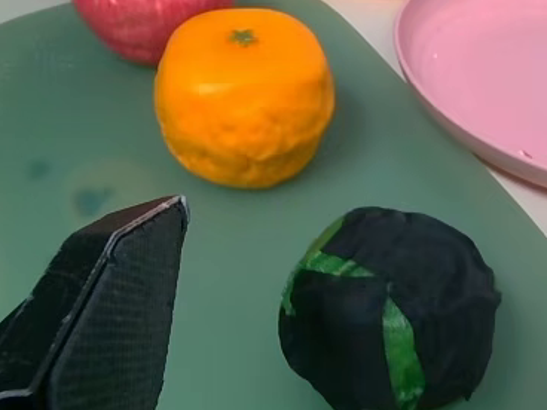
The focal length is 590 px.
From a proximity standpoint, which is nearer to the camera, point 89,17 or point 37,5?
point 89,17

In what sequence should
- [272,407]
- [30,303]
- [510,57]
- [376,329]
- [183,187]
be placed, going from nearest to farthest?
[30,303] → [376,329] → [272,407] → [183,187] → [510,57]

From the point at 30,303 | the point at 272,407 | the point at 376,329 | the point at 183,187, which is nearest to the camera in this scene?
the point at 30,303

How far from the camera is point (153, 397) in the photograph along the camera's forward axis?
86 mm

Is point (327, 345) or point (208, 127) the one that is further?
point (208, 127)

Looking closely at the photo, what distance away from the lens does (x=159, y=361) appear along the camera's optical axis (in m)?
0.088

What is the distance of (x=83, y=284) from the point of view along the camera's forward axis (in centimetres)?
7.0

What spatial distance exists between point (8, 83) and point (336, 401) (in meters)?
0.225

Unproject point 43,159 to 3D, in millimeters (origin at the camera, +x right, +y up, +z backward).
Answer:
(-96, 20, -257)

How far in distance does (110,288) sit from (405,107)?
226 mm

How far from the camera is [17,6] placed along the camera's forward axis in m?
0.340

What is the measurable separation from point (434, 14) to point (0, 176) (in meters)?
0.236

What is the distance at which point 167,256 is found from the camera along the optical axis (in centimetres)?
9.2

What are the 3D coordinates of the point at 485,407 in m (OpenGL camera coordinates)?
(0.066, -0.063, -0.179)

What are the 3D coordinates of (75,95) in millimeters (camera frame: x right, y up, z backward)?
(-93, 52, -284)

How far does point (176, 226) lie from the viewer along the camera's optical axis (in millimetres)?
96

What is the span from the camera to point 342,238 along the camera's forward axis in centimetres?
16.1

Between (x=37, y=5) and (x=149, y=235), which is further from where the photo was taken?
(x=37, y=5)

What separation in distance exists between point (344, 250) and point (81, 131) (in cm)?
15.8

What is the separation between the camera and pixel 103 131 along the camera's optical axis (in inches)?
10.55

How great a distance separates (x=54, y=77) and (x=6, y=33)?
0.172 ft

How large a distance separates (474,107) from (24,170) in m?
0.203

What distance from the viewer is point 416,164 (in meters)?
0.251
